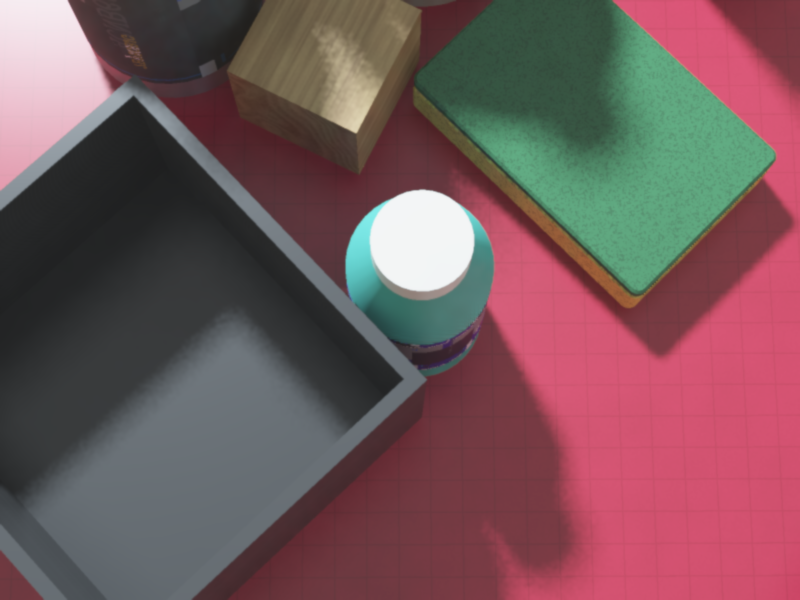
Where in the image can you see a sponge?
[593, 134]

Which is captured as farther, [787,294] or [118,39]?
[787,294]

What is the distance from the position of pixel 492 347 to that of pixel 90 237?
14.8 cm

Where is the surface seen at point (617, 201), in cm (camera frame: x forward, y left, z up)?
(55.1, -7.4, 3.4)

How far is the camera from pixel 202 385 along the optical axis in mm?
560

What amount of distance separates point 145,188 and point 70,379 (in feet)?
0.240

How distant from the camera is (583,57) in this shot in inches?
22.12

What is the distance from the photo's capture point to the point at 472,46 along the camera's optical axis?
563 mm

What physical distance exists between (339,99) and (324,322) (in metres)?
0.075

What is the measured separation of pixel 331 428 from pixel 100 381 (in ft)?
0.270

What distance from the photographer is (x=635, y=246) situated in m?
0.548

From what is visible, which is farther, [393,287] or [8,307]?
[8,307]

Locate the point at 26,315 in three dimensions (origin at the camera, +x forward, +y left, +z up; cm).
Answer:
(56.5, 13.1, -0.5)

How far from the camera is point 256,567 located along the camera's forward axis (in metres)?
0.537

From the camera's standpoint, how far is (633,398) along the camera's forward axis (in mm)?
563

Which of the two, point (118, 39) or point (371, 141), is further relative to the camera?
point (371, 141)

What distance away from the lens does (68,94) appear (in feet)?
1.921

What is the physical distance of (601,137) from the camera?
1.823ft
